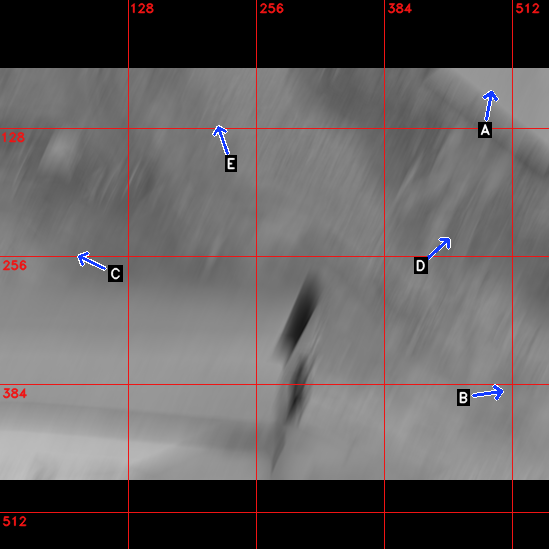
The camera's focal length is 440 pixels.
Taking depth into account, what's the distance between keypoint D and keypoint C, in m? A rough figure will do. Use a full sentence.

Going straight from keypoint D to keypoint C covers 0.20 m.

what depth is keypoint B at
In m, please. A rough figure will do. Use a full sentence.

Keypoint B has a depth from the camera of 0.22 m.

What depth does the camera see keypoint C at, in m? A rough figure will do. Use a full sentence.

From the viewpoint of this photo, keypoint C is 0.25 m away.

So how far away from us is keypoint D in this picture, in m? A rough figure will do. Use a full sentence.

The camera's distance to keypoint D comes out to 0.22 m.

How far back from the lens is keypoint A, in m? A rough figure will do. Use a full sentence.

In this image, the depth of keypoint A is roughly 0.21 m.

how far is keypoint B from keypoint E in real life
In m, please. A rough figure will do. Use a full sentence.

The direct distance between keypoint E and keypoint B works out to 0.20 m.

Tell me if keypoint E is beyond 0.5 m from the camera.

no

